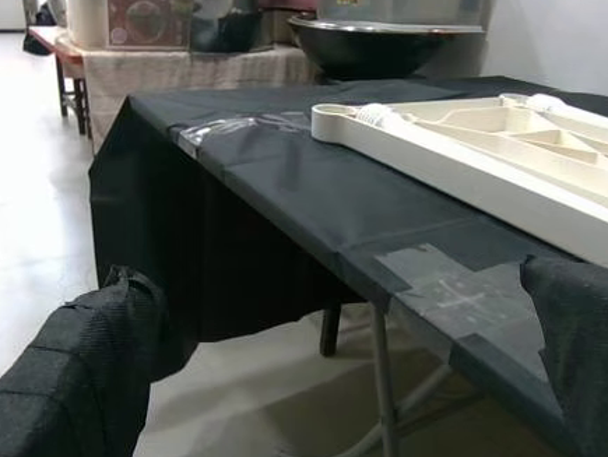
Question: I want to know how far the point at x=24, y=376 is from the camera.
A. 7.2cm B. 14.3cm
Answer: A

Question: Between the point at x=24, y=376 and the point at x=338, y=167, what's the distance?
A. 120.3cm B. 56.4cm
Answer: B

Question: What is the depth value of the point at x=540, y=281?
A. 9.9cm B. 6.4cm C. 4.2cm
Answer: A

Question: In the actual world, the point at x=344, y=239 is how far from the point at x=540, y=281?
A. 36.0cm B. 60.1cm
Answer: A

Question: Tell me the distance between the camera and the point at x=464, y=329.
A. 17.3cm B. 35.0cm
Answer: B

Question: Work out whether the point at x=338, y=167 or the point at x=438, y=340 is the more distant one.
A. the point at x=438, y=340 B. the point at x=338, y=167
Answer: B

